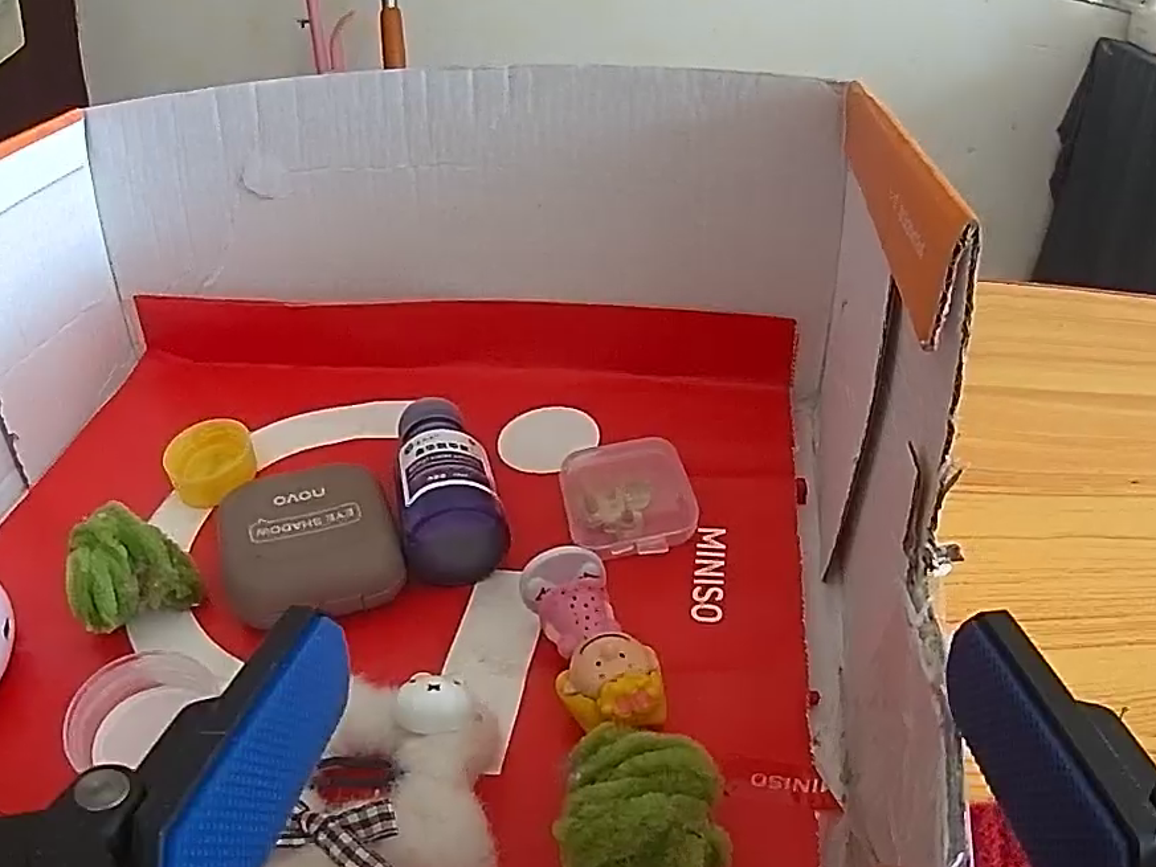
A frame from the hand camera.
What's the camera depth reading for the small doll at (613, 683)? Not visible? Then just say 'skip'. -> 14.9 centimetres, roughly.
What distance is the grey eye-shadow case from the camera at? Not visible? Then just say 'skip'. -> Maybe 17.6 centimetres.
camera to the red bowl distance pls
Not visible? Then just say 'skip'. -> skip
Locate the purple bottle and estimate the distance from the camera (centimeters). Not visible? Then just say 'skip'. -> (452, 491), 19.0 centimetres
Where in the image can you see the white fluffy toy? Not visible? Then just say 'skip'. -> (419, 809)
